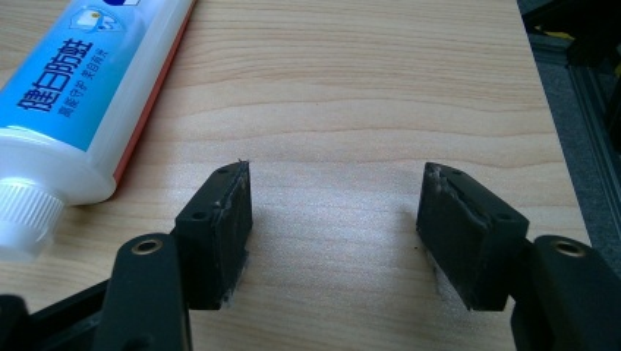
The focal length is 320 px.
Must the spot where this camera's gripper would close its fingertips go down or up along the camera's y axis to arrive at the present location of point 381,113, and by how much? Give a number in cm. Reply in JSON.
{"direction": "up", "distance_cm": 3.2}

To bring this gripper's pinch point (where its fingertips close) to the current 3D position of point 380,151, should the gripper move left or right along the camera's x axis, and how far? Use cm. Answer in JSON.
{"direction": "right", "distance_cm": 1.8}

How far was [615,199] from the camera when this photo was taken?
0.866 m

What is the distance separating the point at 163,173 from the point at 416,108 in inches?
4.08

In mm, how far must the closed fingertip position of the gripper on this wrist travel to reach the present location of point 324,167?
12

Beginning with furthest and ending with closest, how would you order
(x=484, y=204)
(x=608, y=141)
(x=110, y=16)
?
(x=608, y=141), (x=110, y=16), (x=484, y=204)

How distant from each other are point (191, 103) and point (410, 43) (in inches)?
4.16

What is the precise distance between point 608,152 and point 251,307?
4.066 ft

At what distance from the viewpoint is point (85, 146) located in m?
0.089

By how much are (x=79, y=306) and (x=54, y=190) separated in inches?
1.73

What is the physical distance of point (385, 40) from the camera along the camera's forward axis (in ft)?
0.503

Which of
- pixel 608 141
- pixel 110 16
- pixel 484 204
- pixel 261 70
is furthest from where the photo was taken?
pixel 608 141

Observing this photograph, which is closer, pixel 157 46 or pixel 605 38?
pixel 157 46

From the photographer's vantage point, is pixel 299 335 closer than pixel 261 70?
Yes

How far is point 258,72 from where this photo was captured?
14.2cm

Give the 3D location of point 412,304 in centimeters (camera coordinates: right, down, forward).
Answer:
(3.1, 3.9, 9.6)

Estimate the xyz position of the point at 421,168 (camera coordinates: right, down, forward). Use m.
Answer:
(0.042, -0.002, 0.119)

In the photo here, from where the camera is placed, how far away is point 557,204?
0.368 feet

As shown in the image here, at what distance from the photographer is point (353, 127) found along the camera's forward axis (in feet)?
0.420

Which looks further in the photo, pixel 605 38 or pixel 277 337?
pixel 605 38

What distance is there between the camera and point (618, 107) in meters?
1.018

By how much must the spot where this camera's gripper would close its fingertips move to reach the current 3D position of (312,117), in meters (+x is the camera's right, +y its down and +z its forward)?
(-0.008, -0.030, 0.018)

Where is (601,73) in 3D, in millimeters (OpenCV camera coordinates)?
(999, -348, 1086)

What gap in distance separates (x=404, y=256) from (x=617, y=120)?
1.304m

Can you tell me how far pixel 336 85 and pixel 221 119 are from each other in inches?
2.00

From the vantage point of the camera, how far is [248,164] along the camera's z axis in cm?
9.3

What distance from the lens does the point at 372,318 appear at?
3.72 inches
